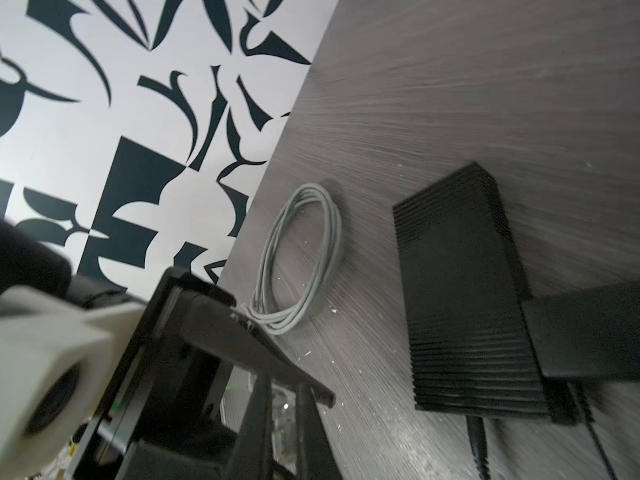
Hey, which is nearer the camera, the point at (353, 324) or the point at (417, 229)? The point at (417, 229)
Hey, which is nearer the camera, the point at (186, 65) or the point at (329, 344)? The point at (329, 344)
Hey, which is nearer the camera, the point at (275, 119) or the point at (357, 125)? The point at (357, 125)
